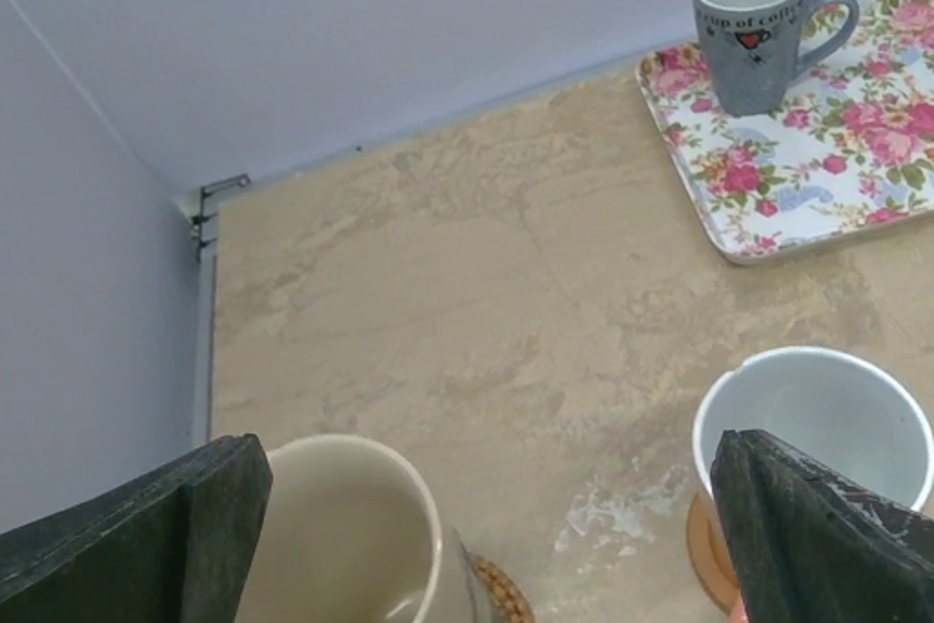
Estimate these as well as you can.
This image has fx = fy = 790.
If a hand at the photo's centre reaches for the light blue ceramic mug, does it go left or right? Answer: Right
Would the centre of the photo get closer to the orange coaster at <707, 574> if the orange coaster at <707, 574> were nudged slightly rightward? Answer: No
